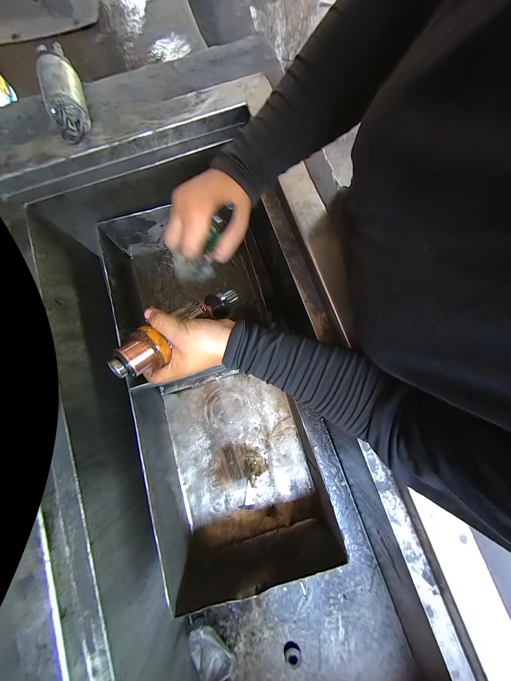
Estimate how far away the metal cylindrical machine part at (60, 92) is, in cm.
34.0
